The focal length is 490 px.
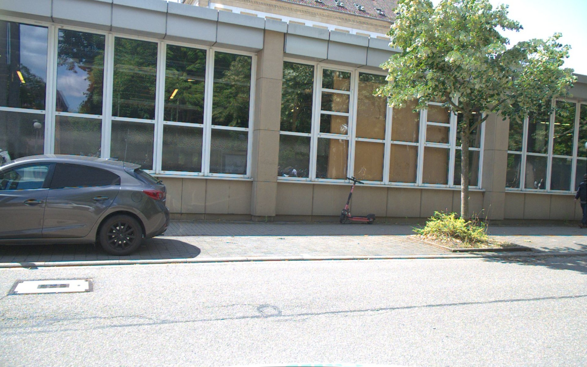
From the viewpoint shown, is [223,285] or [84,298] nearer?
[84,298]

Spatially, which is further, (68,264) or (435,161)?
(435,161)

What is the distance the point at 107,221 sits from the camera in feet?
25.3

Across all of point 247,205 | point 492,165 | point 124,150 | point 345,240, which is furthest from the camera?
point 492,165

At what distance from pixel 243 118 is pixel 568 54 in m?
17.4

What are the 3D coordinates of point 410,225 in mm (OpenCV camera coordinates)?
(3260, 1236, 14322)

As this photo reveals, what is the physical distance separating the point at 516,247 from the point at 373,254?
3.77 meters

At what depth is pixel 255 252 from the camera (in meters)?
8.90

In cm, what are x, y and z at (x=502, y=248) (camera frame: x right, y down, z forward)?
(444, 140, 1076)

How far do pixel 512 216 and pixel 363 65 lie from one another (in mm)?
7170

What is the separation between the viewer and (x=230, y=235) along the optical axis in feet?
34.4

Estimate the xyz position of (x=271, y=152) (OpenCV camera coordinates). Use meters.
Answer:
(-0.68, -0.68, 12.51)

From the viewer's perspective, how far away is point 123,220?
25.4 ft

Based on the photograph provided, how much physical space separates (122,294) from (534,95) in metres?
8.93

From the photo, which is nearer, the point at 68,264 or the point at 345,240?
the point at 68,264

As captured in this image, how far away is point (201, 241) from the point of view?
943 centimetres

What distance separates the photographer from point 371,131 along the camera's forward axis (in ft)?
46.7

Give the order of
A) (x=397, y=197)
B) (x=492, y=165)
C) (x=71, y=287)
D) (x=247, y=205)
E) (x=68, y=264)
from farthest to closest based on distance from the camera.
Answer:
(x=492, y=165)
(x=397, y=197)
(x=247, y=205)
(x=68, y=264)
(x=71, y=287)

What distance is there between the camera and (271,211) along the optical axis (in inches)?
494

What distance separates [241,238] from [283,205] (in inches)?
121

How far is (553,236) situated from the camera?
44.3 feet

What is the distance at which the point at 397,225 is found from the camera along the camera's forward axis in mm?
14139

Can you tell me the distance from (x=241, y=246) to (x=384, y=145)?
6.64 meters
